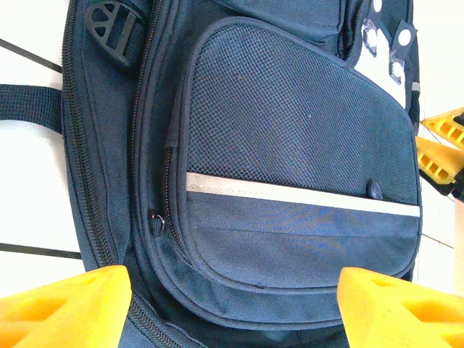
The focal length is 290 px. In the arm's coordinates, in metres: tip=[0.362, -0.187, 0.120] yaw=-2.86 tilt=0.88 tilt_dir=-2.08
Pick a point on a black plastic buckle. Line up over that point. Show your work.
Black plastic buckle: pixel (112, 21)
Going straight down, the gripper lands at: (126, 248)
Error right in the picture ≈ -0.015 m
Error up in the picture ≈ 0.135 m
Picture right, in the arm's axes = (cos(yaw), sin(yaw)) = (cos(-2.86), sin(-2.86)) = (-0.961, -0.278)
Picture up, in the arm's axes = (-sin(yaw), cos(yaw)) = (0.278, -0.961)
Move = error right · picture right + error up · picture up = -0.015 · (-0.961, -0.278) + 0.135 · (0.278, -0.961) = (0.052, -0.126) m
Goal = tip + move = (0.362, -0.187) + (0.052, -0.126) = (0.414, -0.313) m
Length of the move = √(0.052² + (-0.126)²) = 0.136 m
Lined up before moving (within 0.02 m)? 0.136 ≥ 0.02, so no
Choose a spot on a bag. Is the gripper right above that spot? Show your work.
Bag: pixel (239, 132)
Going straight down, the gripper lands at: (126, 248)
Error right in the picture ≈ 0.043 m
Error up in the picture ≈ 0.067 m
Picture right, in the arm's axes = (cos(yaw), sin(yaw)) = (cos(-2.86), sin(-2.86)) = (-0.961, -0.278)
Picture up, in the arm's axes = (-sin(yaw), cos(yaw)) = (0.278, -0.961)
Move = error right · picture right + error up · picture up = 0.043 · (-0.961, -0.278) + 0.067 · (0.278, -0.961) = (-0.023, -0.076) m
Goal = tip + move = (0.362, -0.187) + (-0.023, -0.076) = (0.339, -0.263) m
Length of the move = √((-0.023)² + (-0.076)²) = 0.079 m
Lined up (within 0.02 m)? 0.079 ≥ 0.02, so no
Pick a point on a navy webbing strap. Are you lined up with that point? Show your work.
Navy webbing strap: pixel (34, 104)
Going straight down, the gripper lands at: (126, 248)
Error right in the picture ≈ -0.049 m
Error up in the picture ≈ 0.080 m
Picture right, in the arm's axes = (cos(yaw), sin(yaw)) = (cos(-2.86), sin(-2.86)) = (-0.961, -0.278)
Picture up, in the arm's axes = (-sin(yaw), cos(yaw)) = (0.278, -0.961)
Move = error right · picture right + error up · picture up = -0.049 · (-0.961, -0.278) + 0.080 · (0.278, -0.961) = (0.069, -0.063) m
Goal = tip + move = (0.362, -0.187) + (0.069, -0.063) = (0.431, -0.250) m
Length of the move = √(0.069² + (-0.063)²) = 0.093 m
Lined up (within 0.02 m)? 0.093 ≥ 0.02, so no
